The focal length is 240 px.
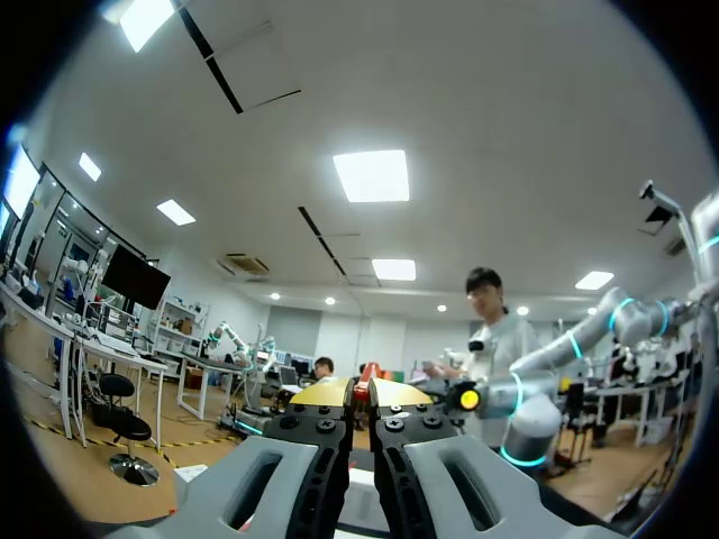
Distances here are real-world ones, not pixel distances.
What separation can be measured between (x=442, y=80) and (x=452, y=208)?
52.89 inches

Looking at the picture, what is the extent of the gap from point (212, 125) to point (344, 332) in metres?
4.962

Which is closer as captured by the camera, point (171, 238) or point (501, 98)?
point (501, 98)

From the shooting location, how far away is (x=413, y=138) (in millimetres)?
1549

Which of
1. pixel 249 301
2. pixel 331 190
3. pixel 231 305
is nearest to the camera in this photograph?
pixel 331 190

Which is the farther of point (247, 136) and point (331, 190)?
point (331, 190)

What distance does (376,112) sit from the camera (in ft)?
4.503

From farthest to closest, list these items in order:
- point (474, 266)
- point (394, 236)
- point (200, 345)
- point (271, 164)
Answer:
point (200, 345)
point (474, 266)
point (394, 236)
point (271, 164)

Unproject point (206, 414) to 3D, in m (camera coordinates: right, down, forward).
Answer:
(-2.102, 1.814, 2.241)

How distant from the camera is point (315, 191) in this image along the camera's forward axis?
7.313 ft

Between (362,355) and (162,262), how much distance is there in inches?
190.38

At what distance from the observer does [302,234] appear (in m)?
2.977

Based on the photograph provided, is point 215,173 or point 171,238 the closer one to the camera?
point 215,173

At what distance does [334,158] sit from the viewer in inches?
69.61

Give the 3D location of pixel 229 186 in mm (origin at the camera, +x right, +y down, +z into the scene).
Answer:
(-1499, -1014, 2196)

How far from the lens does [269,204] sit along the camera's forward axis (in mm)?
2474

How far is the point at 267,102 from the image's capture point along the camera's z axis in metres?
1.292

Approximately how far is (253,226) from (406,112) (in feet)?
7.921

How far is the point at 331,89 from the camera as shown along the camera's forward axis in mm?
1210

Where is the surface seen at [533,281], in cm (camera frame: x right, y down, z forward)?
(286.1, 5.3, 332.5)

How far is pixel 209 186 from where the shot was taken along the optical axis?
219.0cm

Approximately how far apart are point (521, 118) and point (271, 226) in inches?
115.92

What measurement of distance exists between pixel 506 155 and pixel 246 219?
298.5 cm
